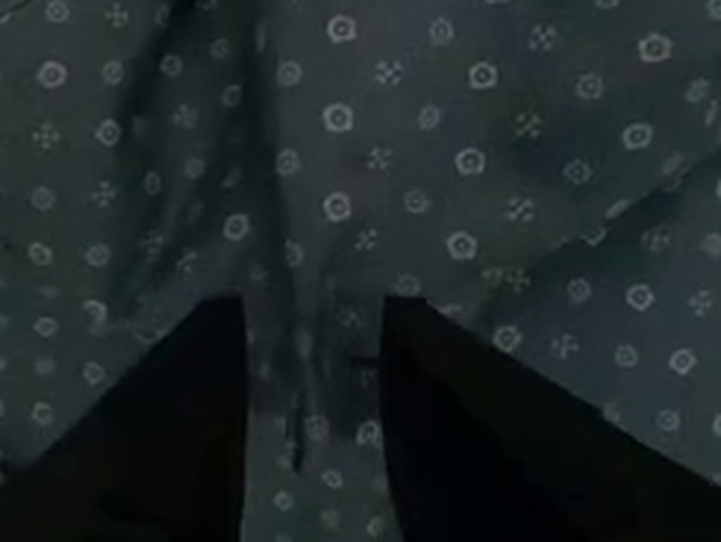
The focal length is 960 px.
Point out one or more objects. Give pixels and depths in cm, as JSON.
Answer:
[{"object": "dotted cloth", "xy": [478, 22], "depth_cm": 14.8}]

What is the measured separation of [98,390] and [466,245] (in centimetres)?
6.3

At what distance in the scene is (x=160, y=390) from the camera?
80mm

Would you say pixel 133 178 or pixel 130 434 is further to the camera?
pixel 133 178

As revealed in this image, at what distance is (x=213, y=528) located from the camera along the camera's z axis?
72 mm

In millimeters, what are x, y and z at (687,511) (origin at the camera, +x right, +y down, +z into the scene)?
(21, 15, 65)

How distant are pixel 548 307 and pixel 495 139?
0.029 meters

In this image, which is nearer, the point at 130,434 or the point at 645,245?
the point at 130,434

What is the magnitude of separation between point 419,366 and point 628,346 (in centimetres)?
8.4

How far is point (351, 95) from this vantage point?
14.2cm

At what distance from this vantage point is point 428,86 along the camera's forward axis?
0.483 ft

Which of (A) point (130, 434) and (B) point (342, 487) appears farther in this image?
(B) point (342, 487)

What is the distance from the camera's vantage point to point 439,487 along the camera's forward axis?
88mm

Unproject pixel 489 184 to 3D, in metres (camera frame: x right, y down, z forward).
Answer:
(0.020, -0.014, 0.155)

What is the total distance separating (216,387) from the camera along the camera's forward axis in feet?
0.265

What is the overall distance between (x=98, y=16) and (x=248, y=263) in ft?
0.143

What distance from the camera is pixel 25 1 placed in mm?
131

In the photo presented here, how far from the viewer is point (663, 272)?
0.542 ft
